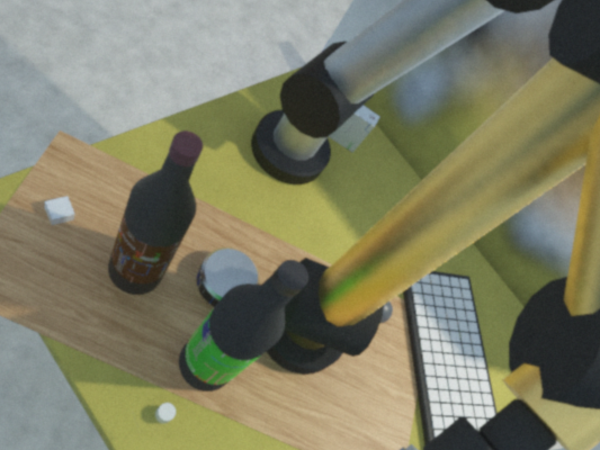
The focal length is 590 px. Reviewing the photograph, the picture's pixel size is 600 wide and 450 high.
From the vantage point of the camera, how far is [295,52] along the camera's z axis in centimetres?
228.7

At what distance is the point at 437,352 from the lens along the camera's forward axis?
0.92m

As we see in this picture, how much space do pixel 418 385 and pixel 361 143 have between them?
439 millimetres

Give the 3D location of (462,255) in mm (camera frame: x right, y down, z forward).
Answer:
(281, 54, 1059)

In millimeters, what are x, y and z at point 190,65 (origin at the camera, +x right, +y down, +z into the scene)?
(-379, -552, 2047)

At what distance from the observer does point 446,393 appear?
893mm

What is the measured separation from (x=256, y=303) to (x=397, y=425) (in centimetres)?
38.6

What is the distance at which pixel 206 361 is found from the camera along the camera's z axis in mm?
680

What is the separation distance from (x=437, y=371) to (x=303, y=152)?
393mm

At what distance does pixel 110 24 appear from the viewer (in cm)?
199.3

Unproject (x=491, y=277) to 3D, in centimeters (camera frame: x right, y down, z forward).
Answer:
(33.2, 9.1, 106.3)

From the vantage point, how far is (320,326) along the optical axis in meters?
0.73

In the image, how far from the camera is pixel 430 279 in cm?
98.5

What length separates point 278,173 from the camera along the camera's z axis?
95.7 centimetres

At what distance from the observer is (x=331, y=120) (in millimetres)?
840

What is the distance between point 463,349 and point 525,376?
1.618 feet
